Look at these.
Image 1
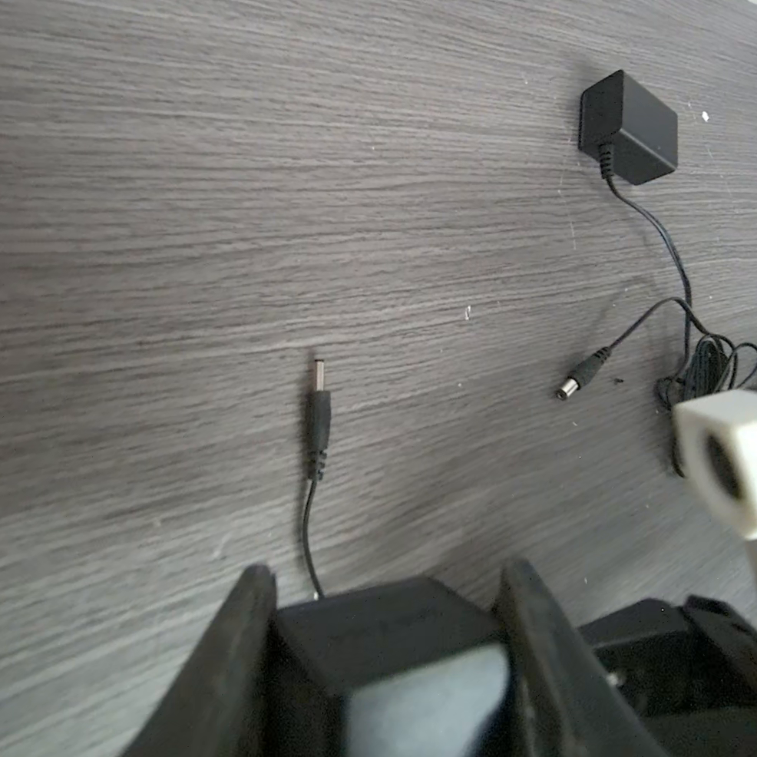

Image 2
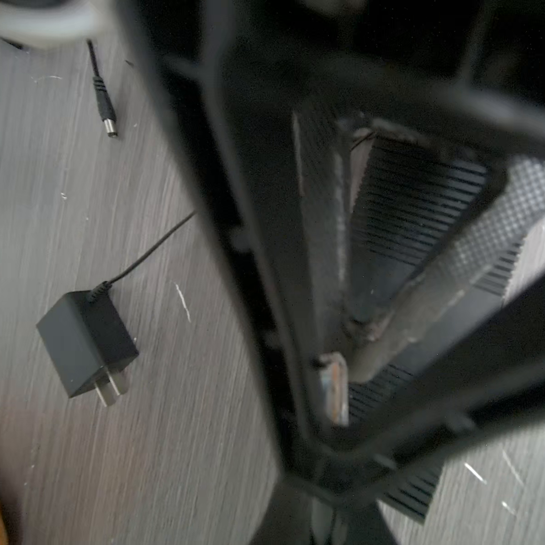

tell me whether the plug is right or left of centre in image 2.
Left.
